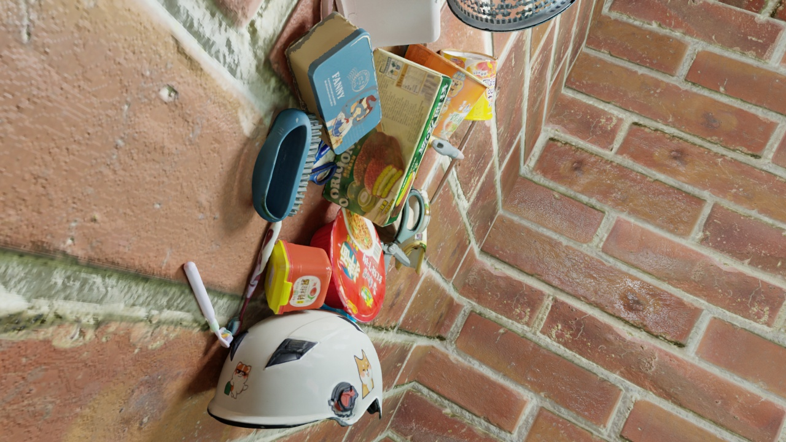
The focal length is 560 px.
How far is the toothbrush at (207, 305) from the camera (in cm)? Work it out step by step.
Edges: (185, 263), (229, 346)
Actual size across the line of sight: about 11.7 cm
Apparent size = sqrt((229 - 185)^2 + (346 - 263)^2) = 94 px
Depth = focal length * actual size / apparent size = 560 * 11.7 / 94 = 69.7 cm
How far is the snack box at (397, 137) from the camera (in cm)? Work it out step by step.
Edges: (414, 62), (357, 214)
Actual size across the line of sight: about 24.4 cm
Apparent size = sqrt((414 - 357)^2 + (214 - 62)^2) = 162 px
Depth = focal length * actual size / apparent size = 560 * 24.4 / 162 = 84.3 cm
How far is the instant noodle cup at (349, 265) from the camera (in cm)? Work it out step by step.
Edges: (340, 209), (368, 322)
Actual size across the line of sight: about 19.0 cm
Apparent size = sqrt((368 - 340)^2 + (322 - 209)^2) = 116 px
Depth = focal length * actual size / apparent size = 560 * 19.0 / 116 = 91.7 cm
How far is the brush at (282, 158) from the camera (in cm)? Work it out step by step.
Edges: (301, 110), (267, 221)
Actual size across the line of sight: about 13.7 cm
Apparent size = sqrt((301 - 267)^2 + (221 - 110)^2) = 116 px
Depth = focal length * actual size / apparent size = 560 * 13.7 / 116 = 66.1 cm
